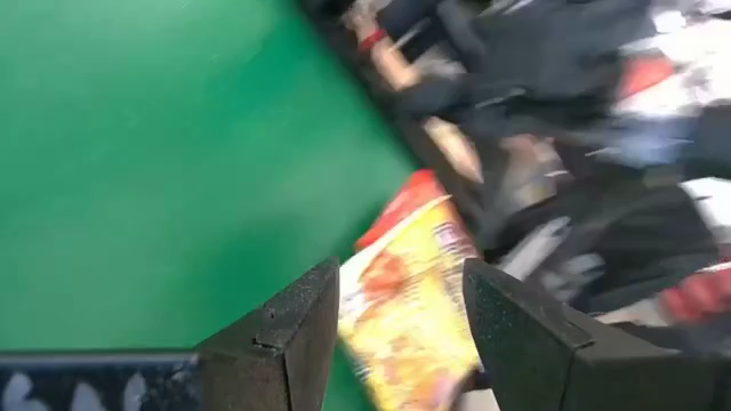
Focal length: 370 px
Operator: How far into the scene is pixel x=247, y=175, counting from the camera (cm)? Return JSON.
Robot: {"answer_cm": 25.7}
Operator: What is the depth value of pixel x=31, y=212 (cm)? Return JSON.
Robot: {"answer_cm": 16.1}
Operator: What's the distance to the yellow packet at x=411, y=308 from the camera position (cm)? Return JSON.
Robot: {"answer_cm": 23.6}
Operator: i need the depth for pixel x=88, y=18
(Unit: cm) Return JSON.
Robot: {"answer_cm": 22.2}
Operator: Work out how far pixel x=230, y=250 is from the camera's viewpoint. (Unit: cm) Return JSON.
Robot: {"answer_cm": 22.2}
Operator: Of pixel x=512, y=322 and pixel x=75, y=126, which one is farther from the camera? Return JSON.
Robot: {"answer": "pixel x=75, y=126"}
